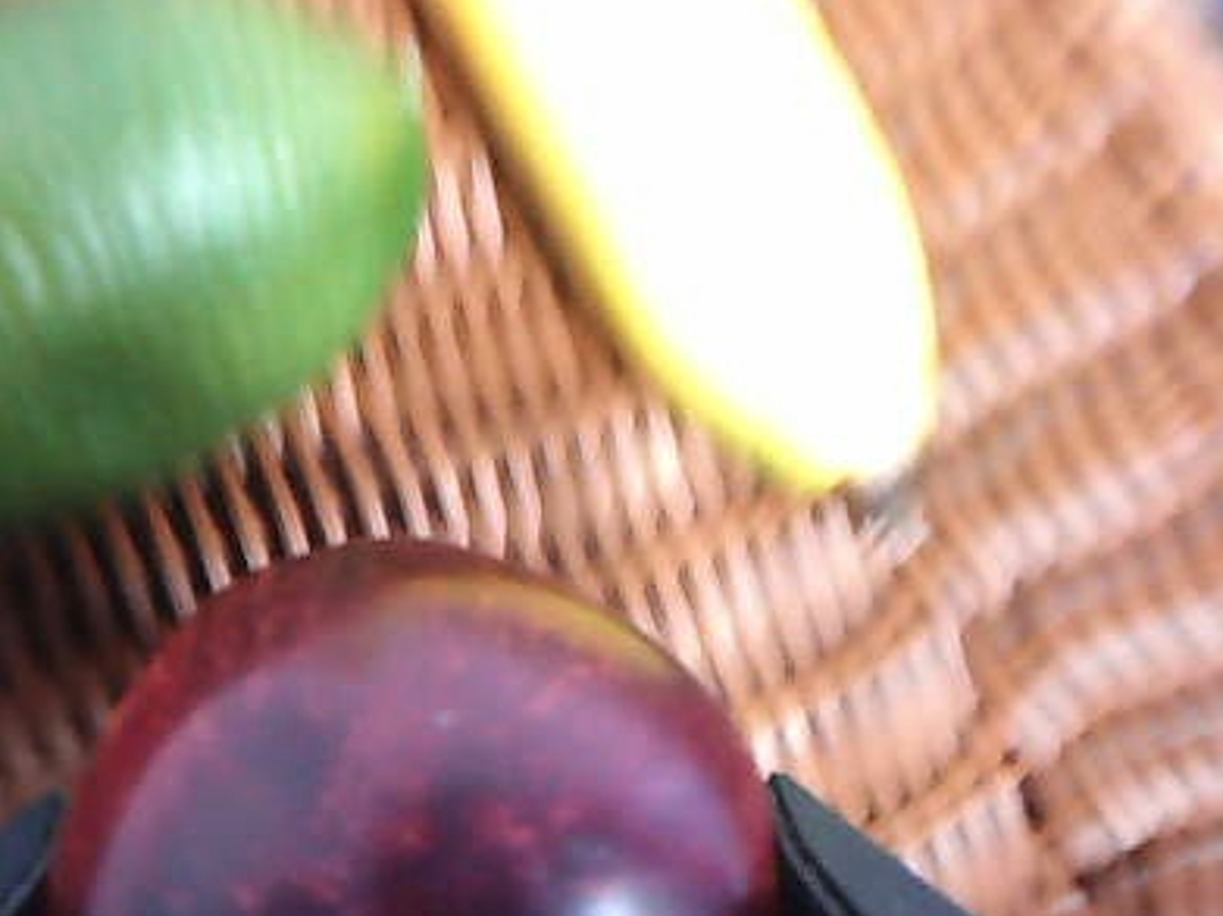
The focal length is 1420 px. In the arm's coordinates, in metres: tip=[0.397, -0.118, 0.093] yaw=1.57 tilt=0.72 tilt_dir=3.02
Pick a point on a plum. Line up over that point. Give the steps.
Plum: pixel (414, 892)
Spot straight below the gripper: (432, 827)
Offset right in the picture ≈ -0.004 m
Offset up in the picture ≈ -0.008 m
Picture right, in the arm's axes = (cos(yaw), sin(yaw)) = (cos(1.57), sin(1.57)) = (0.001, 1.000)
Picture up, in the arm's axes = (-sin(yaw), cos(yaw)) = (-1.000, 0.001)
Move = offset right × picture right + offset up × picture up = -0.004 × (0.001, 1.000) + (-0.008) × (-1.000, 0.001) = (0.008, -0.004) m
Target = tip + move = (0.397, -0.118) + (0.008, -0.004) = (0.405, -0.122) m
Distance to move = √(0.008² + (-0.004)²) = 0.009 m
Lined up to begin with (within 0.02 m)? 0.009 < 0.02, so yes
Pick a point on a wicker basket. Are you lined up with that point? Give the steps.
Wicker basket: pixel (1149, 517)
Spot straight below the gripper: (432, 827)
Offset right in the picture ≈ 0.089 m
Offset up in the picture ≈ 0.039 m
Picture right, in the arm's axes = (cos(yaw), sin(yaw)) = (cos(1.57), sin(1.57)) = (0.001, 1.000)
Picture up, in the arm's axes = (-sin(yaw), cos(yaw)) = (-1.000, 0.001)
Move = offset right × picture right + offset up × picture up = 0.089 × (0.001, 1.000) + 0.039 × (-1.000, 0.001) = (-0.039, 0.089) m
Target = tip + move = (0.397, -0.118) + (-0.039, 0.089) = (0.358, -0.029) m
Distance to move = √((-0.039)² + 0.089²) = 0.097 m
Lined up (within 0.02 m)? 0.097 ≥ 0.02, so no
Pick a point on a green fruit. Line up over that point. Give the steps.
Green fruit: pixel (54, 236)
Spot straight below the gripper: (432, 827)
Offset right in the picture ≈ -0.036 m
Offset up in the picture ≈ 0.057 m
Picture right, in the arm's axes = (cos(yaw), sin(yaw)) = (cos(1.57), sin(1.57)) = (0.001, 1.000)
Picture up, in the arm's axes = (-sin(yaw), cos(yaw)) = (-1.000, 0.001)
Move = offset right × picture right + offset up × picture up = -0.036 × (0.001, 1.000) + 0.057 × (-1.000, 0.001) = (-0.057, -0.036) m
Target = tip + move = (0.397, -0.118) + (-0.057, -0.036) = (0.340, -0.154) m
Distance to move = √((-0.057)² + (-0.036)²) = 0.067 m
Lined up to begin with (within 0.02 m)? 0.067 ≥ 0.02, so no
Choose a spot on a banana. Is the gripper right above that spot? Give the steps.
Banana: pixel (649, 110)
Spot straight below the gripper: (432, 827)
Offset right in the picture ≈ 0.028 m
Offset up in the picture ≈ 0.084 m
Picture right, in the arm's axes = (cos(yaw), sin(yaw)) = (cos(1.57), sin(1.57)) = (0.001, 1.000)
Picture up, in the arm's axes = (-sin(yaw), cos(yaw)) = (-1.000, 0.001)
Move = offset right × picture right + offset up × picture up = 0.028 × (0.001, 1.000) + 0.084 × (-1.000, 0.001) = (-0.084, 0.028) m
Target = tip + move = (0.397, -0.118) + (-0.084, 0.028) = (0.313, -0.090) m
Distance to move = √((-0.084)² + 0.028²) = 0.089 m
Lined up (within 0.02 m)? 0.089 ≥ 0.02, so no
